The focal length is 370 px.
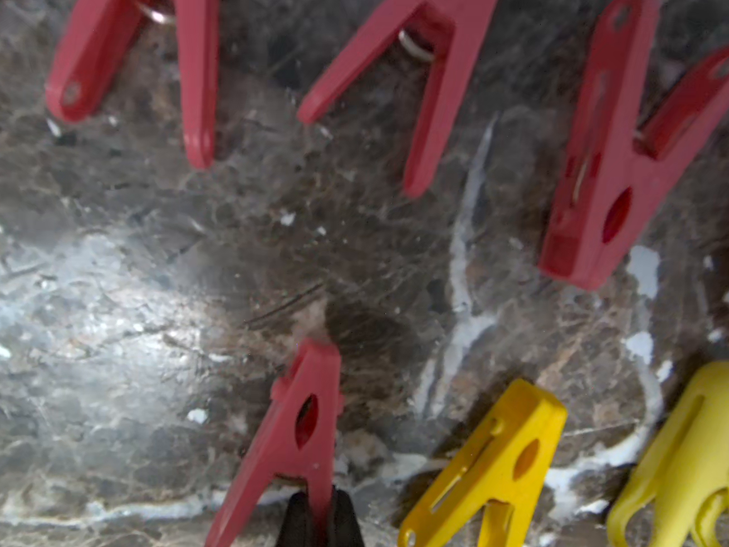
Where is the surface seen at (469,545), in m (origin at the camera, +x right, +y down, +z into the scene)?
(0.031, 0.077, 0.117)

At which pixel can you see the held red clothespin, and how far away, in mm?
(295,442), 80 mm

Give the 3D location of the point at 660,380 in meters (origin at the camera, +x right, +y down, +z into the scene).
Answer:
(0.081, 0.028, 0.116)

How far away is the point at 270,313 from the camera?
9.0cm

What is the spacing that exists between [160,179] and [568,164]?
0.306 feet

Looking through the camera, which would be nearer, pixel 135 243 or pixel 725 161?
pixel 135 243

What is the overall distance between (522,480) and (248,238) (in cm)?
8.9

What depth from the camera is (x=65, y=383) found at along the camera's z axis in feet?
0.273

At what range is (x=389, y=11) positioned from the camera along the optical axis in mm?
71

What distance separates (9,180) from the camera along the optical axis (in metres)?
0.073

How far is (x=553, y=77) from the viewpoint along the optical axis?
3.63 inches

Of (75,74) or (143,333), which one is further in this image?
(143,333)

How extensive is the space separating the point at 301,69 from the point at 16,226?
0.233 ft

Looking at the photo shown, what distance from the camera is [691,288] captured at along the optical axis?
0.111m

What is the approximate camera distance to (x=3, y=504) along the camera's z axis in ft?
0.282

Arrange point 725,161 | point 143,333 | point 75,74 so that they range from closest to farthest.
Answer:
point 75,74 → point 143,333 → point 725,161

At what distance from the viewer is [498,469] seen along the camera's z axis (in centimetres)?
9.7

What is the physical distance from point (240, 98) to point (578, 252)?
0.080m
